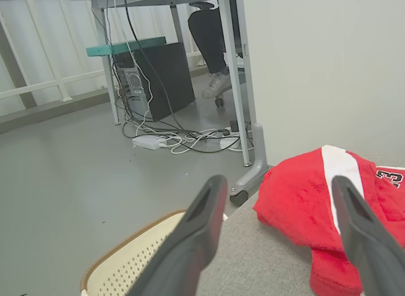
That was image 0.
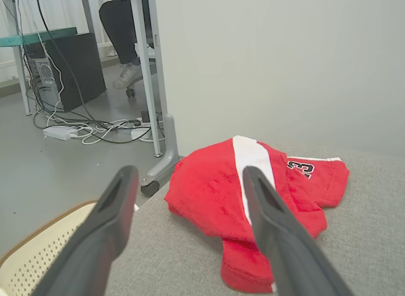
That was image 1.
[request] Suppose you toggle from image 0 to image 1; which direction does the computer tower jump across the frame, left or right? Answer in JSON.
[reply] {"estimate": "left"}
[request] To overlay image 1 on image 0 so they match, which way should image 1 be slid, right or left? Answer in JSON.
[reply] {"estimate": "right"}
